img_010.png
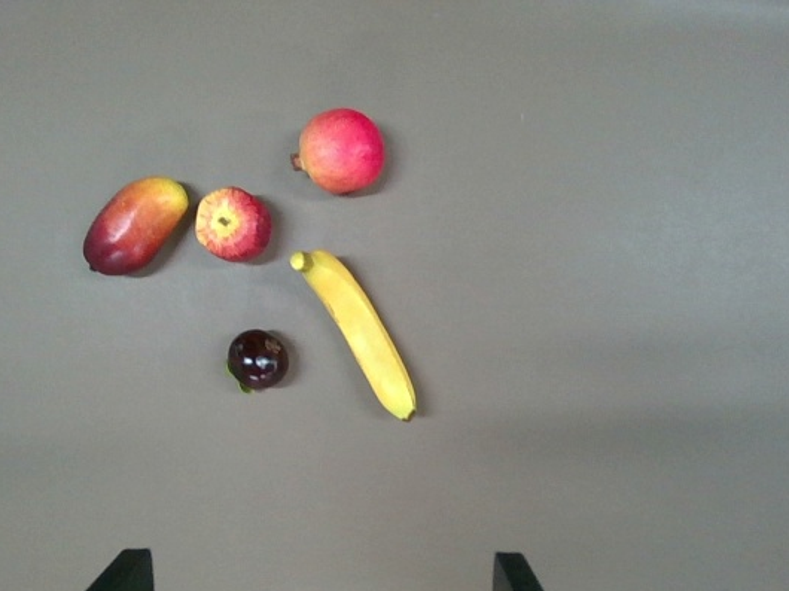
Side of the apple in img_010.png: left.
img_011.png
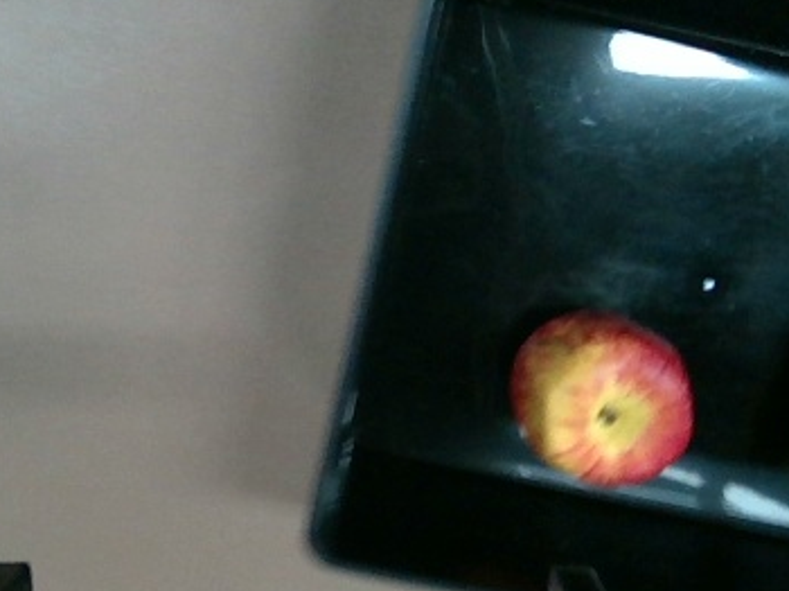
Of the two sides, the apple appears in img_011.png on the right.
